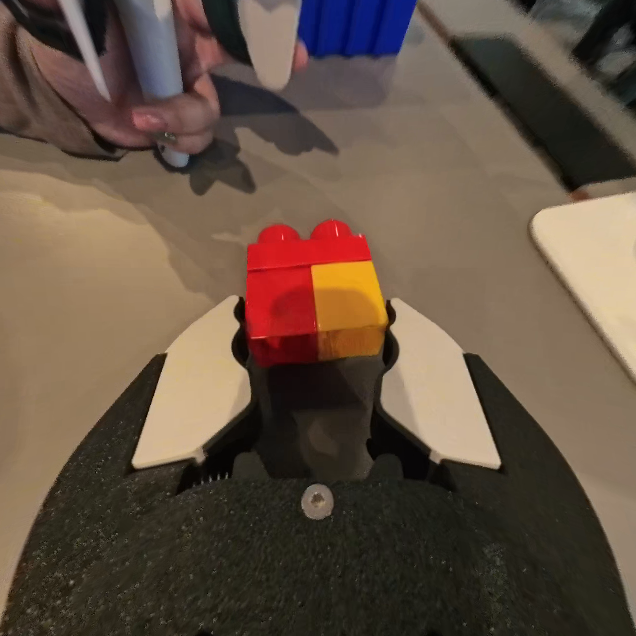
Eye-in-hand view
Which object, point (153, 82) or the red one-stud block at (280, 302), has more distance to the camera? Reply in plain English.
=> It would be point (153, 82).
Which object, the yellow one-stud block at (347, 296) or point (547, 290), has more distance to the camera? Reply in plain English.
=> It would be point (547, 290).
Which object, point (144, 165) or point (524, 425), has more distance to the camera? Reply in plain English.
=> It would be point (144, 165).
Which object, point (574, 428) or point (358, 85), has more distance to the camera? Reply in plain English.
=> It would be point (358, 85).
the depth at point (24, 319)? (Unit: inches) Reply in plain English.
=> It's 5.5 in away.
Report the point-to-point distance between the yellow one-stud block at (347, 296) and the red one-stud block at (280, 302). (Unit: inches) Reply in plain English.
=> Best guess: 1.2 in.
